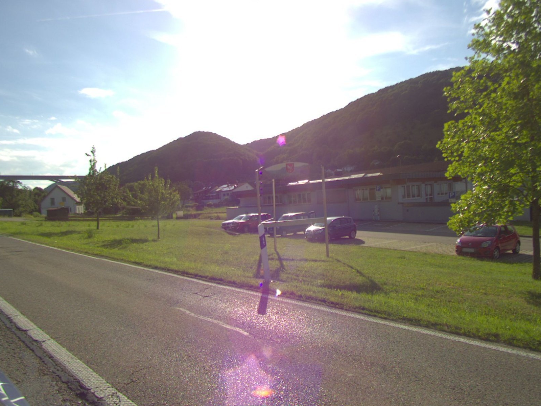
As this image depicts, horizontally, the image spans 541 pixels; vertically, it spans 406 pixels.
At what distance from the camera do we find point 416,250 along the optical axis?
18650mm

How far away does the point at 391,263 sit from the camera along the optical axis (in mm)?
12378

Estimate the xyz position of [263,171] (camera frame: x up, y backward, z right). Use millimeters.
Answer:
(1186, -12950, -254)

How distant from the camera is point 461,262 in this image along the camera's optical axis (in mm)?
13674

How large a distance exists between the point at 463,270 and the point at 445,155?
12.1 ft

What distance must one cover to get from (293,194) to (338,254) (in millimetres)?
33142

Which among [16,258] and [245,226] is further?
[245,226]

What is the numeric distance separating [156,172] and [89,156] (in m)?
11.2

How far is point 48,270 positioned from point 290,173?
8451mm

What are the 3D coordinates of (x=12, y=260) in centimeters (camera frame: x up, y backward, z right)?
(-163, -965, -760)

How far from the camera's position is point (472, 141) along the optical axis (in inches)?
355

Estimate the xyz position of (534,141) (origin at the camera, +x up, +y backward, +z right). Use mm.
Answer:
(1378, -7988, 6063)

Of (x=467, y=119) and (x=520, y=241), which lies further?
(x=520, y=241)

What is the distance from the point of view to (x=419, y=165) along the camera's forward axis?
197 feet

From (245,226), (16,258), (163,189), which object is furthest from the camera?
(245,226)

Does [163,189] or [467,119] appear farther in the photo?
[163,189]

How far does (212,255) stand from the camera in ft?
39.8

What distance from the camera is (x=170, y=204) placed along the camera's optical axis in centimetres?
2200

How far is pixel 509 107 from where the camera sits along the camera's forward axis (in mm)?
8605

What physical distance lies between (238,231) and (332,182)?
15.5 metres

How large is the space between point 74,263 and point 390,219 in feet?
109

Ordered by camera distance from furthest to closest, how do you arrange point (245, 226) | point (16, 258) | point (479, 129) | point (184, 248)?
point (245, 226) > point (184, 248) > point (16, 258) > point (479, 129)

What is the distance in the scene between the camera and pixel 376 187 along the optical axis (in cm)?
3743
